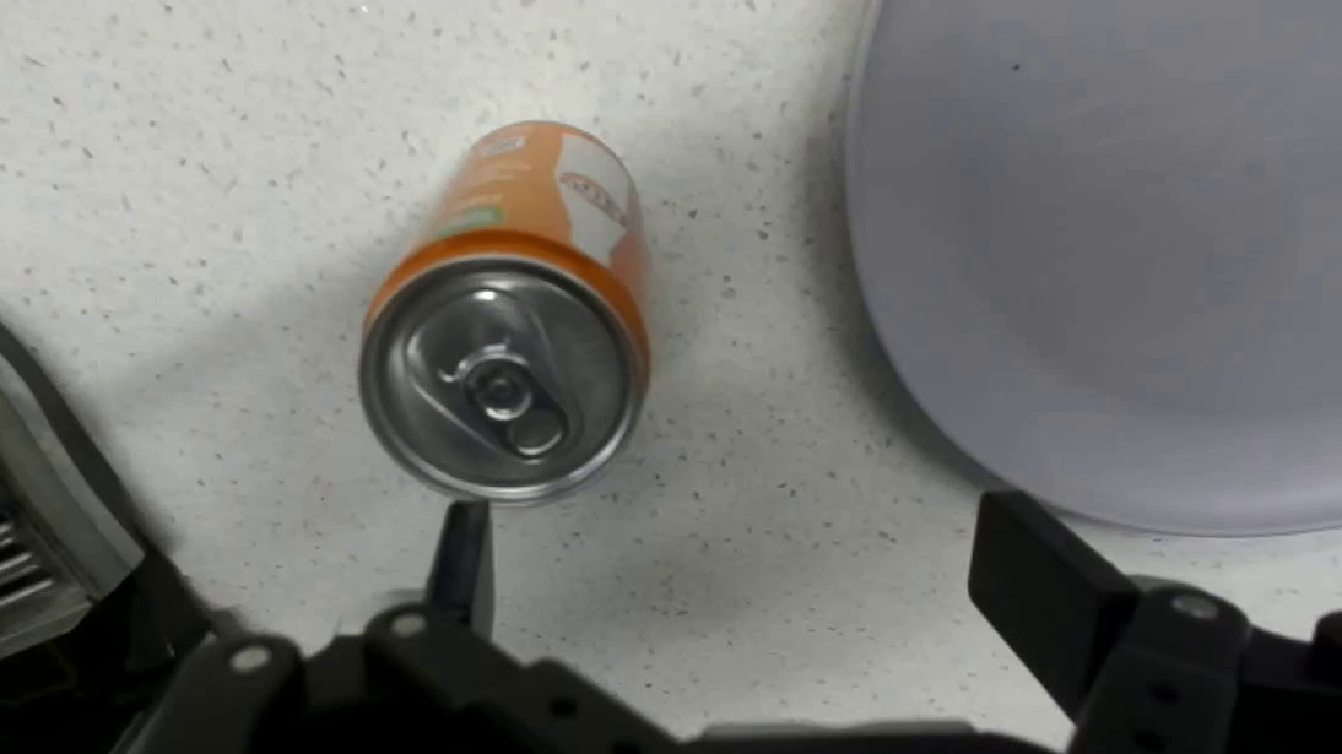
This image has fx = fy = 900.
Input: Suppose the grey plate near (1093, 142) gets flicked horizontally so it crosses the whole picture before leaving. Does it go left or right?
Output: left
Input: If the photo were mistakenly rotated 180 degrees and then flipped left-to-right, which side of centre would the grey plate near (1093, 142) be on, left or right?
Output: right
